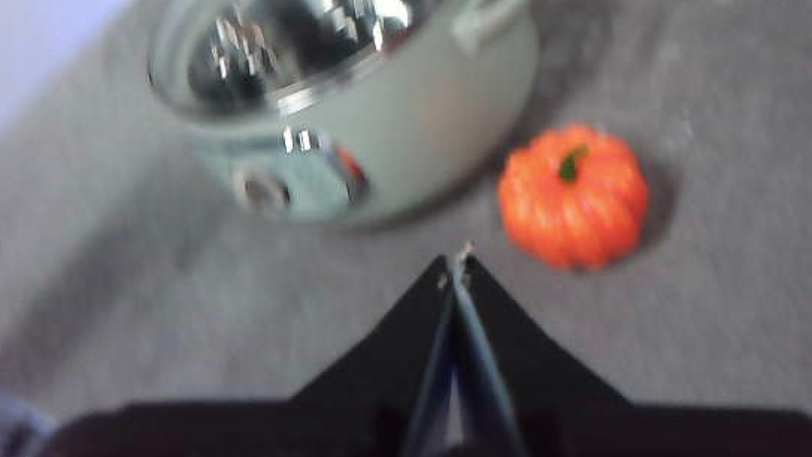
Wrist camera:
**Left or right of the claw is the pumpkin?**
Right

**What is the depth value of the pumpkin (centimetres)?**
About 35.4cm

